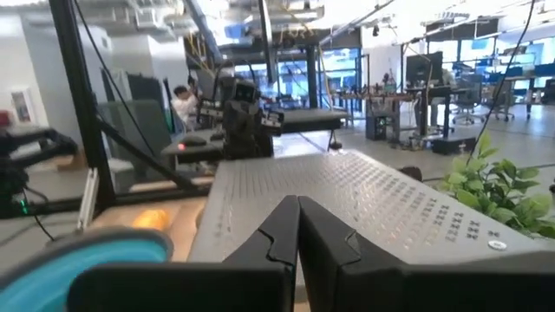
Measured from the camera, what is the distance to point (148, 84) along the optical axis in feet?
16.946

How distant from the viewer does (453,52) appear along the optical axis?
507.5 cm

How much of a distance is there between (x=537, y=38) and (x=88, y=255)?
7.054m

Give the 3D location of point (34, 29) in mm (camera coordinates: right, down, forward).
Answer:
(-3857, -2043, 4456)

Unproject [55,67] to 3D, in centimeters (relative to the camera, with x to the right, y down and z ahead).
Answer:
(-380.6, -156.7, 482.2)

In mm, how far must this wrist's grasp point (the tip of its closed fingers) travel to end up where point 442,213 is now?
175

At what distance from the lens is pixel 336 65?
214.86 inches

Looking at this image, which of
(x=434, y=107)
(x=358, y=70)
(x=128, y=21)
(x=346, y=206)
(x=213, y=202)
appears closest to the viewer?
(x=346, y=206)

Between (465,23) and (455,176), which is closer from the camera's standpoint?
(455,176)

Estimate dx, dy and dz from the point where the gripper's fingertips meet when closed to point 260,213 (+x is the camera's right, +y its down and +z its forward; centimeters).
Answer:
(-2.4, 3.2, 14.5)

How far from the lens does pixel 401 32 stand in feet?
16.995

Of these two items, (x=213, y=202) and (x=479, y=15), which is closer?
(x=213, y=202)

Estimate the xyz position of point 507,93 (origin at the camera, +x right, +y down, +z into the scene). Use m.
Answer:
(4.370, -1.207, 5.220)

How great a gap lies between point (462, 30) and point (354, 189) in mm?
6279

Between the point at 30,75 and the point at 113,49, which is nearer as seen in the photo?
the point at 30,75

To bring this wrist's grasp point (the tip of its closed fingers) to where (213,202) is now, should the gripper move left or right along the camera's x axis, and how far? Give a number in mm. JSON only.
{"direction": "left", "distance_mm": 73}

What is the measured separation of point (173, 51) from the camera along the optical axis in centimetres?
511.1

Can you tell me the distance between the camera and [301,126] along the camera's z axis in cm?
111.8

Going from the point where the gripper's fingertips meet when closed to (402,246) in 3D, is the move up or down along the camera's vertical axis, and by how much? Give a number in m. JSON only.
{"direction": "down", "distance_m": 0.042}

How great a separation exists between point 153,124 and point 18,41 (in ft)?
13.296

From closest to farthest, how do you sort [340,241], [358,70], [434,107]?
[340,241]
[434,107]
[358,70]

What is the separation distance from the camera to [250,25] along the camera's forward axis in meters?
5.048

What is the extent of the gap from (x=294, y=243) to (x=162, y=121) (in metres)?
2.282

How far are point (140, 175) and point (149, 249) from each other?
1.745 meters

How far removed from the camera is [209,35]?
496.8cm

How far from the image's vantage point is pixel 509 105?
5.277m

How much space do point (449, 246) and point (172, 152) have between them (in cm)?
103.9
